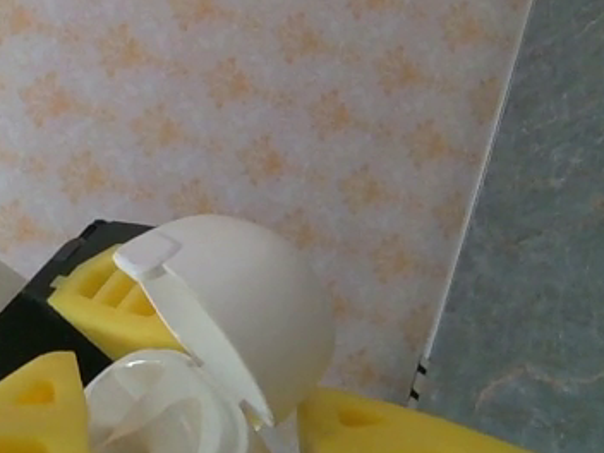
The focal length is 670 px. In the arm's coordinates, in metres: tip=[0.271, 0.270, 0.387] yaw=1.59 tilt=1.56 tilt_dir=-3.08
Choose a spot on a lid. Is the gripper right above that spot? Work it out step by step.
Lid: at (232, 289)
Where the gripper would land: (220, 408)
Gap right in the picture ≈ 0.023 m
Gap up in the picture ≈ -0.003 m
Picture right, in the arm's axes = (cos(yaw), sin(yaw)) = (cos(1.59), sin(1.59)) = (-0.019, 1.000)
Picture up, in the arm's axes = (-sin(yaw), cos(yaw)) = (-1.000, -0.019)
Move = gap right · picture right + gap up · picture up = 0.023 · (-0.019, 1.000) + (-0.003) · (-1.000, -0.019) = (0.003, 0.023) m
Target = tip + move = (0.271, 0.270) + (0.003, 0.023) = (0.274, 0.293) m
Distance to move = √(0.003² + 0.023²) = 0.023 m
Lined up (within 0.02 m)? 0.023 ≥ 0.02, so no
